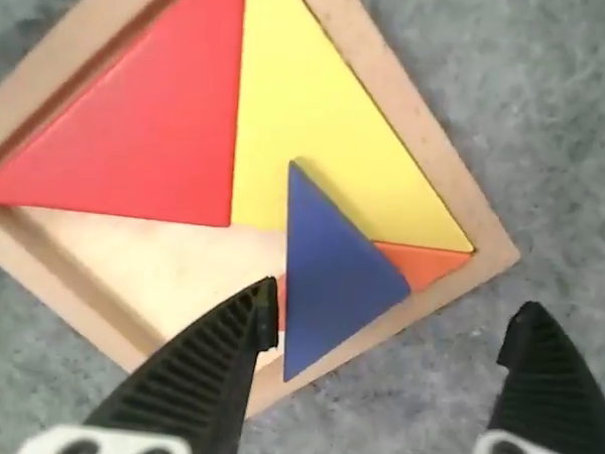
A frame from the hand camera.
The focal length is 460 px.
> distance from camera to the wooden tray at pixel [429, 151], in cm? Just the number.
11.7
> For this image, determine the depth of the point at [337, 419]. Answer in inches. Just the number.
6.7
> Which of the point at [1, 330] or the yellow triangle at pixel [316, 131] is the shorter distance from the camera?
yellow triangle at pixel [316, 131]
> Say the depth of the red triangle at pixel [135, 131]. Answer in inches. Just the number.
4.5
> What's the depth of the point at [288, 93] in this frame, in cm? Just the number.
11.0
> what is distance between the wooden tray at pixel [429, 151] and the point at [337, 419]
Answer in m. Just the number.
0.107
